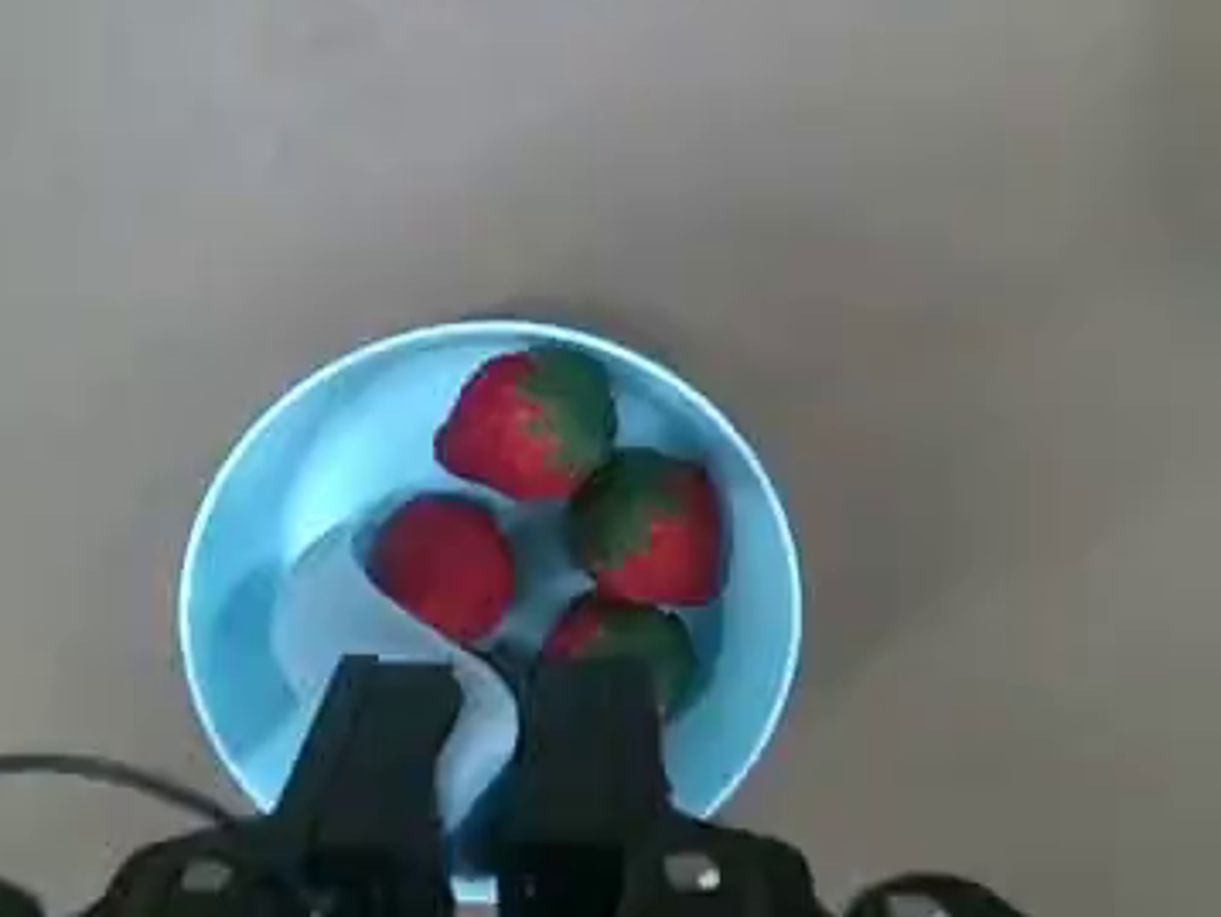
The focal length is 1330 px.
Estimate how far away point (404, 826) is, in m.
0.112
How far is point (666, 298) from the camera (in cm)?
29.4
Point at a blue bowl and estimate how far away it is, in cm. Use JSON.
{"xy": [339, 448], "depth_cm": 28.2}
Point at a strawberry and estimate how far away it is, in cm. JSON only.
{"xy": [526, 431], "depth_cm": 25.9}
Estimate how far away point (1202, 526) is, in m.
0.309
